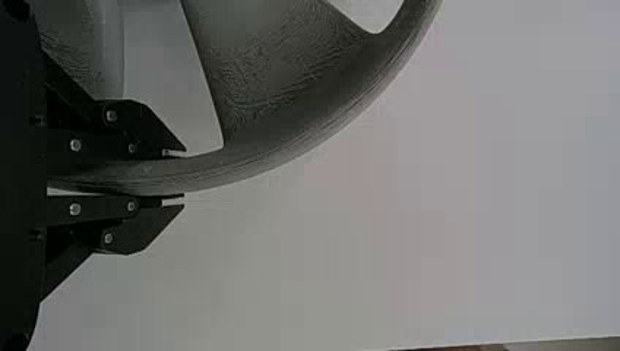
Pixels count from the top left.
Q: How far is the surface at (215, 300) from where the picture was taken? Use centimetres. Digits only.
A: 23.4
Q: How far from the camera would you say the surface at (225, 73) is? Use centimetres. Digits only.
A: 13.8
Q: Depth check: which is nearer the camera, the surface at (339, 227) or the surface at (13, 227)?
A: surface at (13, 227)
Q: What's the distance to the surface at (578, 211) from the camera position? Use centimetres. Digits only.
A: 25.0
